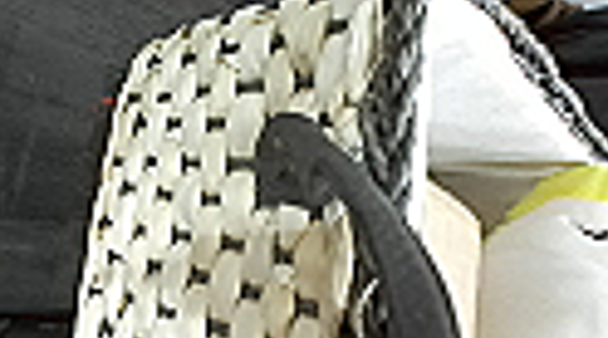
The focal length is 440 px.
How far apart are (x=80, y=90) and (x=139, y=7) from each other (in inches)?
8.76

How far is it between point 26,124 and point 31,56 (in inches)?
4.73

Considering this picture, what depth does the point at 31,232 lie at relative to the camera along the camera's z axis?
728mm

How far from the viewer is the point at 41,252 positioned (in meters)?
0.738

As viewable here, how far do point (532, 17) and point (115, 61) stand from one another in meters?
1.554

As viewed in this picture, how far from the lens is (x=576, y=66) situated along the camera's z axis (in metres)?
1.441

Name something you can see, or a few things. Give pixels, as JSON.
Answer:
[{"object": "basket", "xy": [218, 222]}]

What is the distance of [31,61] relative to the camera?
742 mm

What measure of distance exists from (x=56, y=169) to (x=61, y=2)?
0.303m

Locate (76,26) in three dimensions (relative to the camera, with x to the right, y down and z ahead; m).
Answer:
(-0.421, -0.263, 0.799)

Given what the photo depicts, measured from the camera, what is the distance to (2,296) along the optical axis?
696 millimetres

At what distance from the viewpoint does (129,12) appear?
0.876 m

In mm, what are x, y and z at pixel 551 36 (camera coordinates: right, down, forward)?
(863, -462, 1547)

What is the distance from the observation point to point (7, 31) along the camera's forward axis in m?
0.717

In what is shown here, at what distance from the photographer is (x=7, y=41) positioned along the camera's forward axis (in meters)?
0.717
